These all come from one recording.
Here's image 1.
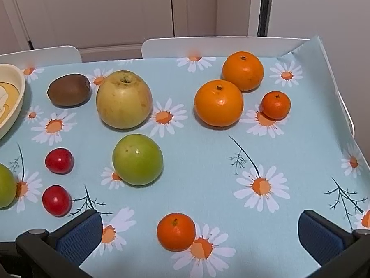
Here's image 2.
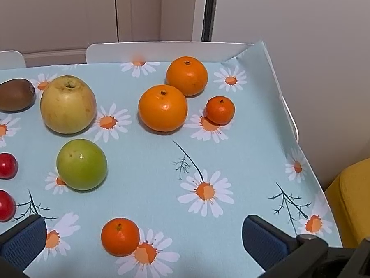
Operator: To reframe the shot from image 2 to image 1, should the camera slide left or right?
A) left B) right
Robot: A
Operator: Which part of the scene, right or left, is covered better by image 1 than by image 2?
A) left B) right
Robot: A
